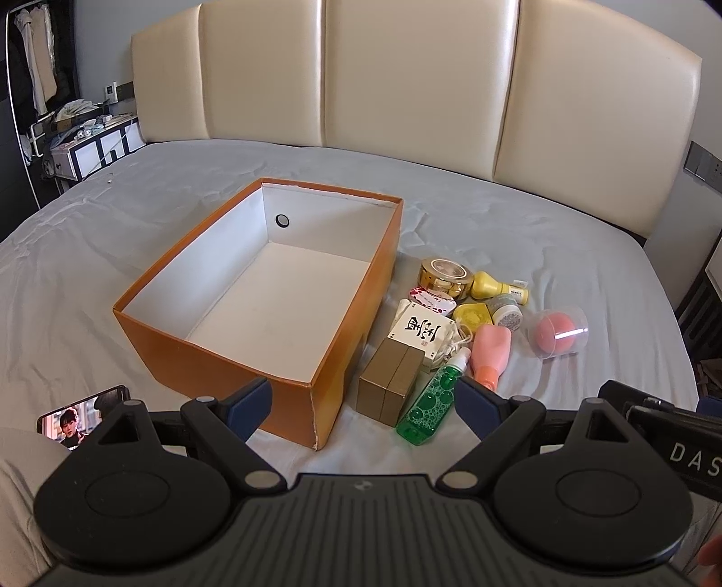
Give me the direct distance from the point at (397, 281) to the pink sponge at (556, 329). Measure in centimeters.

Looks like 22.4 centimeters.

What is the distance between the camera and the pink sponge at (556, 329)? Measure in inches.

Estimated at 13.7 inches.

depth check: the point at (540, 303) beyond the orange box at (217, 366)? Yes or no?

yes

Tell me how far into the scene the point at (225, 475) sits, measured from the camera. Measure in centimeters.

Its depth is about 6.4 centimeters.

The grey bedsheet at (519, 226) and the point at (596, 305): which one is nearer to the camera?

The point at (596, 305) is the nearer one.

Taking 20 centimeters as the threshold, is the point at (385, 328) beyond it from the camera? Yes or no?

yes

